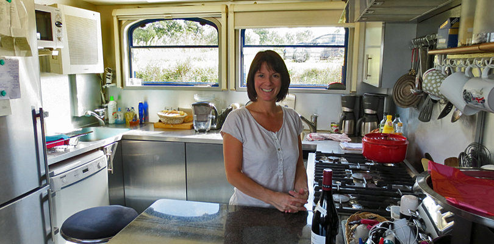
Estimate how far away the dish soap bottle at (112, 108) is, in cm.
369.3
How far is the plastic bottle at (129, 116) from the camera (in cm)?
368.4
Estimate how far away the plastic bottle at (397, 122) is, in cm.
254.9
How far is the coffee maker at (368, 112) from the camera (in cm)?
297.7
